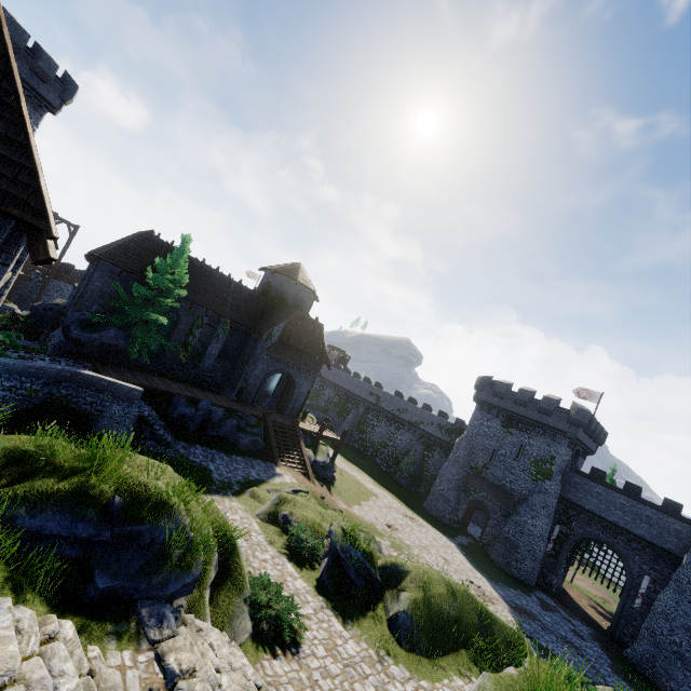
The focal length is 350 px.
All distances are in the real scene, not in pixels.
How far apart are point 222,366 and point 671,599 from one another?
127 ft

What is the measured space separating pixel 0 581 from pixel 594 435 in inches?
1769

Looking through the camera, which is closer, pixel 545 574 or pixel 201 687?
pixel 201 687

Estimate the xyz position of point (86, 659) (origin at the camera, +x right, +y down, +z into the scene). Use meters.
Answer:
(-3.53, 4.28, 4.71)

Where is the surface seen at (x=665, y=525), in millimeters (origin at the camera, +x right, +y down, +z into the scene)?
(27203, 15276, 29359)

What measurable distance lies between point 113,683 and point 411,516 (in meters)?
33.2

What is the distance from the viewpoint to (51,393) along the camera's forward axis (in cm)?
1541

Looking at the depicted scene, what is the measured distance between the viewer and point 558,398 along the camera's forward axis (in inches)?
1385

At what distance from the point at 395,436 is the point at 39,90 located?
171 ft

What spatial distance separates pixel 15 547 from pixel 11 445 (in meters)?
2.90

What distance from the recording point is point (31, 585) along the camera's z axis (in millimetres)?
5016

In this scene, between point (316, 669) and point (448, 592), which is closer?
point (316, 669)

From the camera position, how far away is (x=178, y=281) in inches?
915

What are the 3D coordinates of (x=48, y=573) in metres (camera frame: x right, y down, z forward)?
(-4.58, 3.52, 5.32)

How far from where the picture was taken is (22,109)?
211 inches

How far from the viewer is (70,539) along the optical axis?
5.79 meters

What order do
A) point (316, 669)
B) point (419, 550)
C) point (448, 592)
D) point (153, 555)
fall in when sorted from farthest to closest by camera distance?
point (419, 550) → point (448, 592) → point (316, 669) → point (153, 555)

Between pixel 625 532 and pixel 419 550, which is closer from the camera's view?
pixel 419 550

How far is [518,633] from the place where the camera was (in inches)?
533

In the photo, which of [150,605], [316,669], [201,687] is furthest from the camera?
[316,669]

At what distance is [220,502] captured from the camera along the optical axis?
15.9 metres

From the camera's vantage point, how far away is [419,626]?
11.7 metres

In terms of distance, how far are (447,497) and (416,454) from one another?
8487 millimetres
